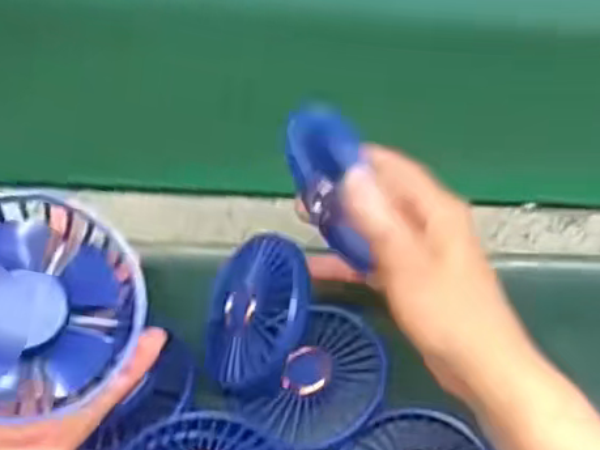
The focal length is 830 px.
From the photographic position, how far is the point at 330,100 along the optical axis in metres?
0.806

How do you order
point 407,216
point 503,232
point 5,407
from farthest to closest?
1. point 503,232
2. point 407,216
3. point 5,407

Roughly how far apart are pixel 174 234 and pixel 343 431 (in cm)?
17.3

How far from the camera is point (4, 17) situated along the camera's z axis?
0.694 meters

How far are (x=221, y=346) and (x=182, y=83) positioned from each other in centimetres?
36.8

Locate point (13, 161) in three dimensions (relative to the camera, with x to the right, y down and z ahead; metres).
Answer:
(-0.239, -0.054, 0.732)

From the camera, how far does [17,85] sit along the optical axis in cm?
71.5

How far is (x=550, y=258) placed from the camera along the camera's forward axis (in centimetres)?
51.2

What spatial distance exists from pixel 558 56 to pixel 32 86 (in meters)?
0.467

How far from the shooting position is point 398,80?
2.617 feet

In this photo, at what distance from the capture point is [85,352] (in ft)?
1.156

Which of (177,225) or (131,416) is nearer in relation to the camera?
(131,416)

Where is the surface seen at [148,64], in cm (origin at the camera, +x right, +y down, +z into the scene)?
(-13.3, -14.3, 76.2)

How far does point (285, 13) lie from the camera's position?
2.559 ft

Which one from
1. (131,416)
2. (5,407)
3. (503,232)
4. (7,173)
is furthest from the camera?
(7,173)

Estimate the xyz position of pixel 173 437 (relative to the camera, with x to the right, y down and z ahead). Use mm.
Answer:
(-65, 111, 441)

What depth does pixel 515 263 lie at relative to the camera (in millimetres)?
504

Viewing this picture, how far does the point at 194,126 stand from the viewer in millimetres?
790

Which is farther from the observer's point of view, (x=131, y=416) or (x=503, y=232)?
(x=503, y=232)

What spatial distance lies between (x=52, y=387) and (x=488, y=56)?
0.562 m

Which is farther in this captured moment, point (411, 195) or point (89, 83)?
point (89, 83)

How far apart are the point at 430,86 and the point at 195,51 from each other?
223 millimetres

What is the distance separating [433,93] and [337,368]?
1.315 feet
